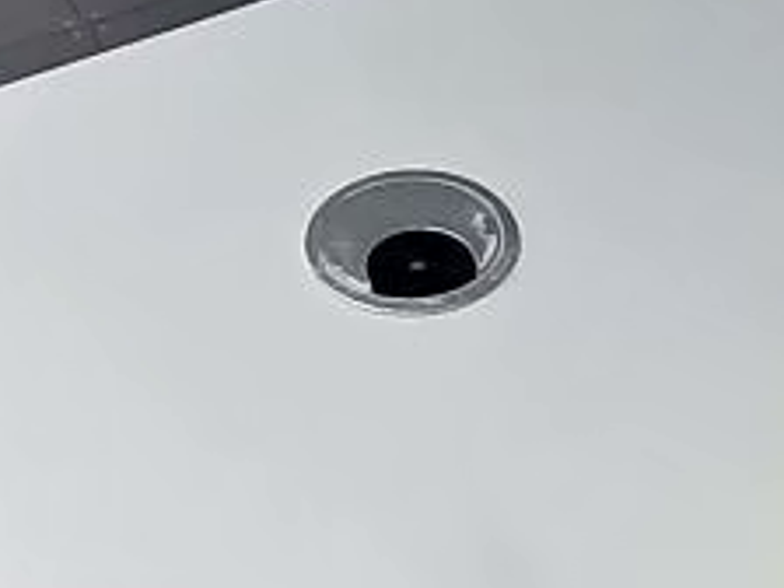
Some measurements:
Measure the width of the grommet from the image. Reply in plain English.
That'd be about 6.3 cm.
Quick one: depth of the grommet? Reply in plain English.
It's about 31.4 cm away.
